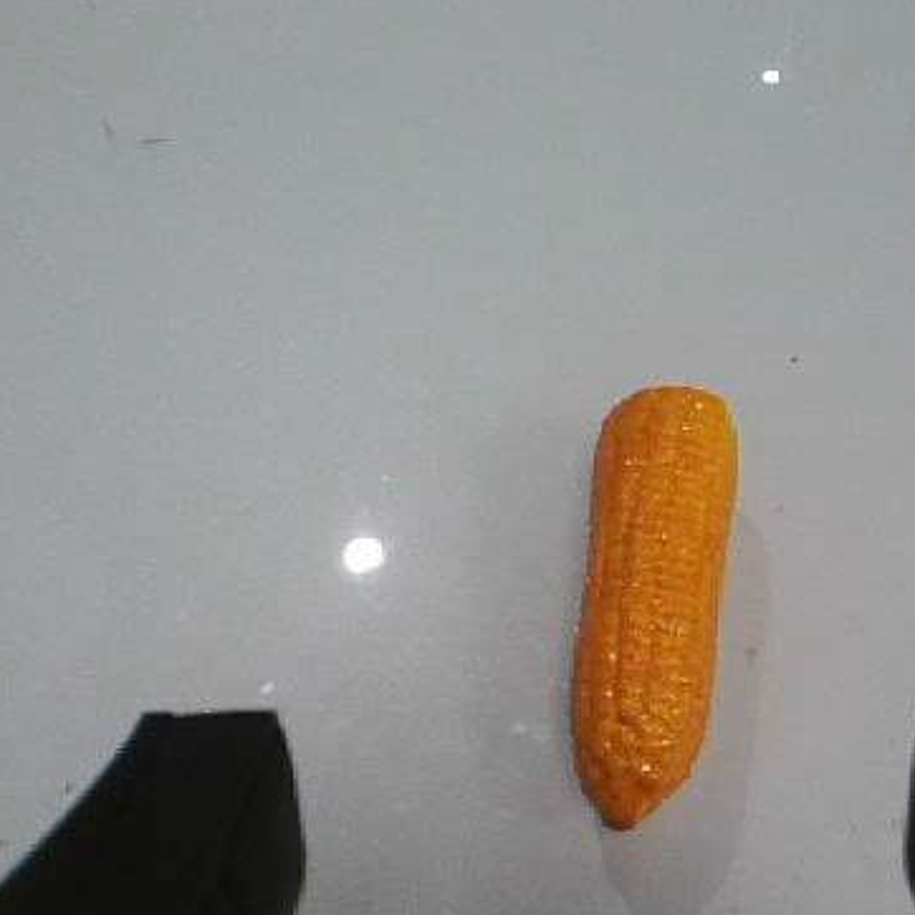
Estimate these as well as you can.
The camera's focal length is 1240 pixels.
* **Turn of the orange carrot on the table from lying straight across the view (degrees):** 82°
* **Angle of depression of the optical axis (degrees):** 53°
